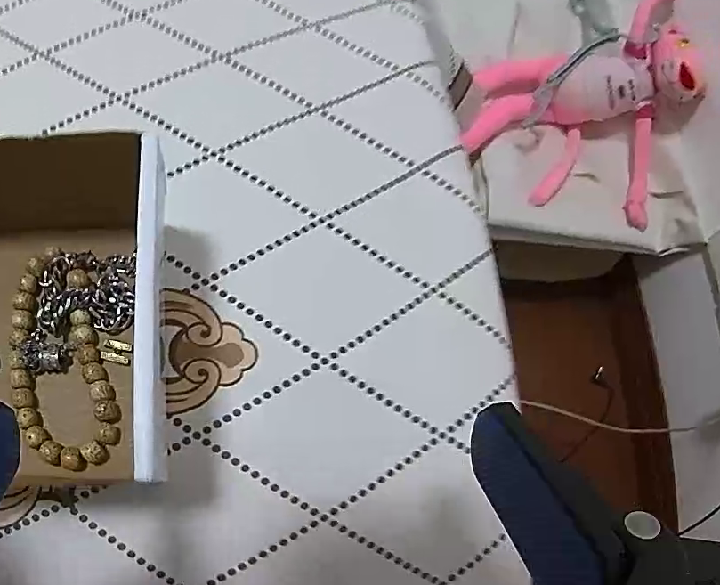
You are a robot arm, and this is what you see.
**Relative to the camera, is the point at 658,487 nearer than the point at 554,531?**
Nope.

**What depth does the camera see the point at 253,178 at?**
~25.7 cm.

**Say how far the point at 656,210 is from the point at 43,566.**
~74.2 cm.

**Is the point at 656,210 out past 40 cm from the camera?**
Yep.

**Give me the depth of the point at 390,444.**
~23.0 cm.

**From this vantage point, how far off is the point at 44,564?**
~17.5 cm.

